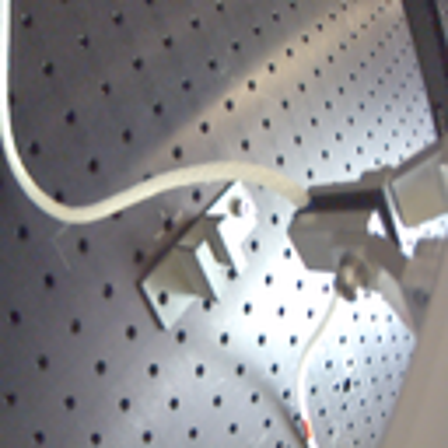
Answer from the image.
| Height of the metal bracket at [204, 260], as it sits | 2.9 centimetres |
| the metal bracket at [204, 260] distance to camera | 20.5 centimetres |
